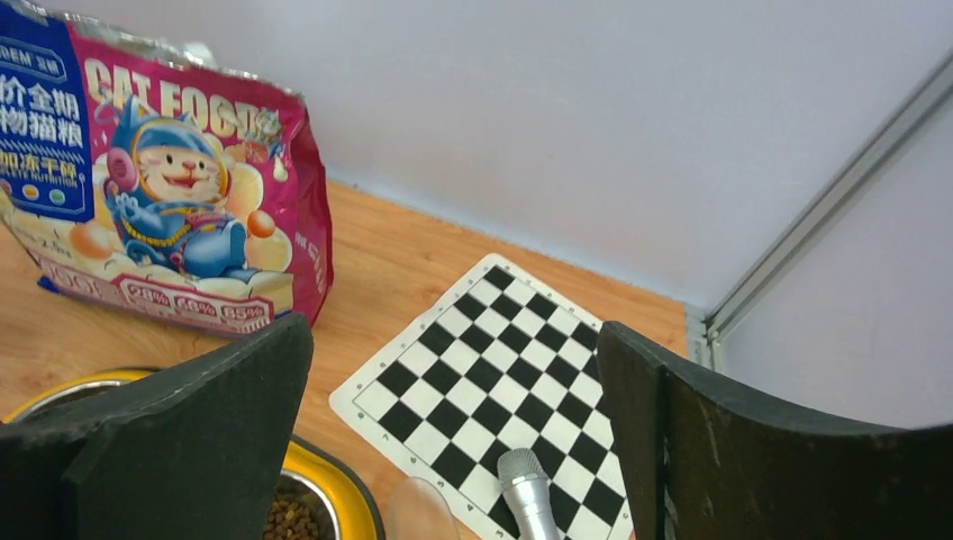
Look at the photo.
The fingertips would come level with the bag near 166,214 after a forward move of 230 mm.
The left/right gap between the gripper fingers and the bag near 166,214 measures 270 mm to the left.
